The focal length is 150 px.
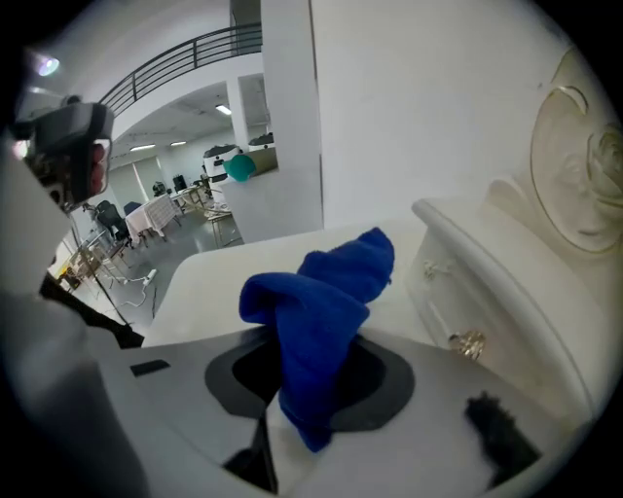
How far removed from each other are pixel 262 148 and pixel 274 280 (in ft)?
7.715

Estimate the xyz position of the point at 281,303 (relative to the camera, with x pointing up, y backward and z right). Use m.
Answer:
(-0.029, -0.075, -0.016)

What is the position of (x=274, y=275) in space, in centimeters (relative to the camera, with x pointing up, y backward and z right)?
(-1.5, -8.1, -2.2)

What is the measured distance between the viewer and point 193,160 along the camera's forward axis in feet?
11.361

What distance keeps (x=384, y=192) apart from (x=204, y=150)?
549.7 cm

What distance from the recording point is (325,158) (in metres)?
0.690

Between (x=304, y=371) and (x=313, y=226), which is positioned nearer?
(x=304, y=371)

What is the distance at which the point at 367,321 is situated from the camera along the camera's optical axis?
0.120m

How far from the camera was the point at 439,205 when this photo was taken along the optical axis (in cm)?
8.7

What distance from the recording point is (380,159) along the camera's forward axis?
32.1 cm

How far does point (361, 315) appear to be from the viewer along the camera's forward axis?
7.0 cm

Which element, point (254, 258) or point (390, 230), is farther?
point (390, 230)

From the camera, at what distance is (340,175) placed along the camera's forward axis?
58.0cm

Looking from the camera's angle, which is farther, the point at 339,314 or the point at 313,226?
the point at 313,226

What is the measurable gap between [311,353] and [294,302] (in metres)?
0.027

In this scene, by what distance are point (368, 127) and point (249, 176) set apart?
629 mm

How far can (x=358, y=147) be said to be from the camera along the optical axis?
0.397 meters

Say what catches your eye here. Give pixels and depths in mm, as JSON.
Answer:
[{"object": "tabletop", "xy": [214, 281], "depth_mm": 167}, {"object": "cloth", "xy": [325, 302], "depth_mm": 65}]
